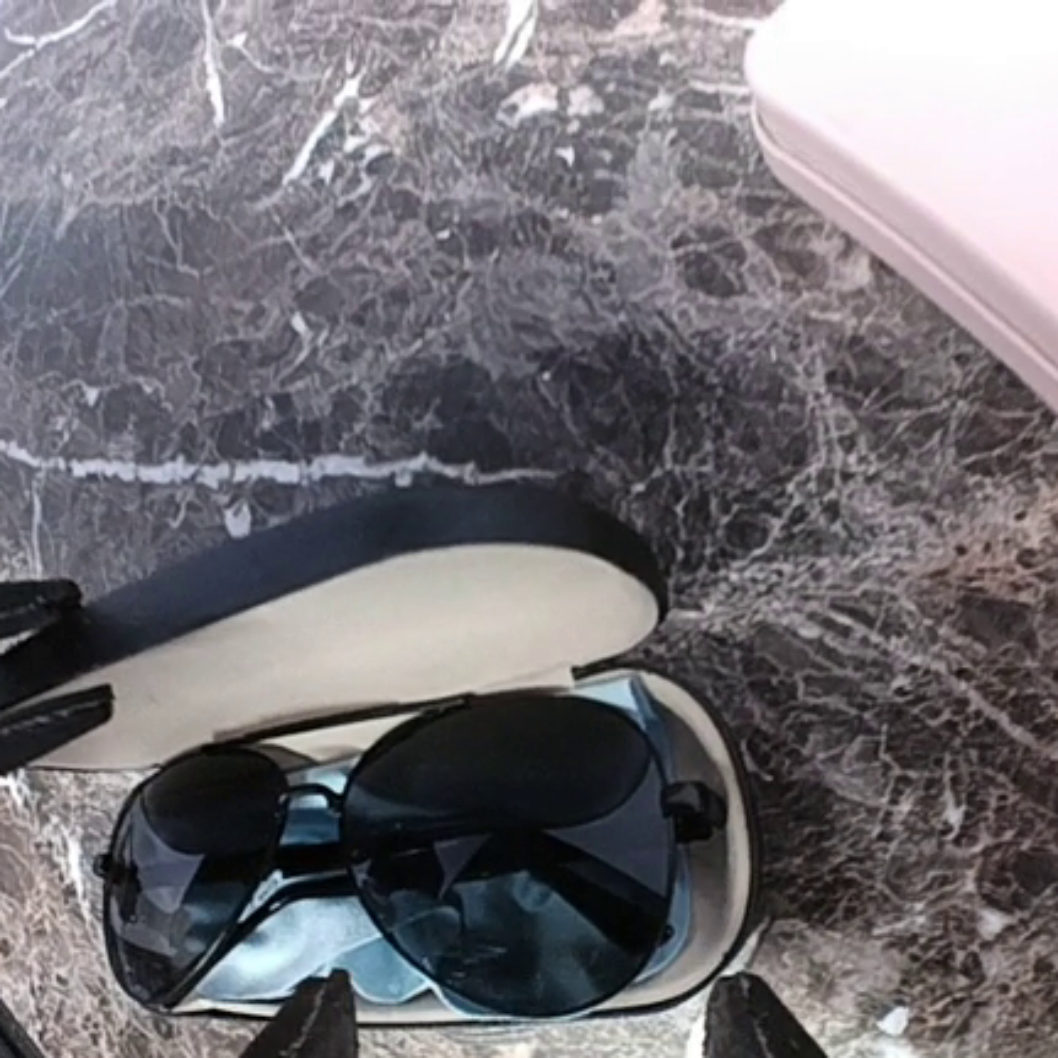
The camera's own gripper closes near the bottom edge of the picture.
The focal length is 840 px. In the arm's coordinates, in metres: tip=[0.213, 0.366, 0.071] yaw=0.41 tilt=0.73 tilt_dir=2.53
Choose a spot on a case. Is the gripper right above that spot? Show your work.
Case: pixel (300, 637)
Spot straight below the gripper: (620, 952)
Gap right in the image ≈ -0.036 m
Gap up in the image ≈ 0.048 m
Image right, in the arm's axes = (cos(yaw), sin(yaw)) = (cos(0.41), sin(0.41)) = (0.917, 0.399)
Image up, in the arm's axes = (-sin(yaw), cos(yaw)) = (-0.399, 0.917)
Move = gap right × image right + gap up × image up = -0.036 × (0.917, 0.399) + 0.048 × (-0.399, 0.917) = (-0.052, 0.030) m
Target = tip + move = (0.213, 0.366) + (-0.052, 0.030) = (0.161, 0.396) m
Distance to move = √((-0.052)² + 0.030²) = 0.060 m
Lined up (within 0.02 m)? 0.060 ≥ 0.02, so no
